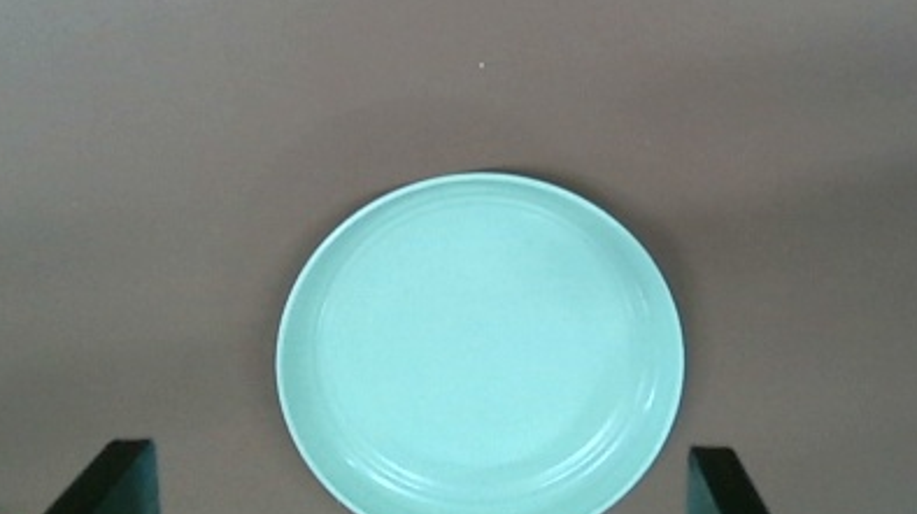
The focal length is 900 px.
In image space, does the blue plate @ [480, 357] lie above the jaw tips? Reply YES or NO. YES
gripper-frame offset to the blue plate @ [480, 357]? right 9 mm / down 85 mm / forward 286 mm
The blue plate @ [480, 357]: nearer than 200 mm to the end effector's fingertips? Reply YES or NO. NO
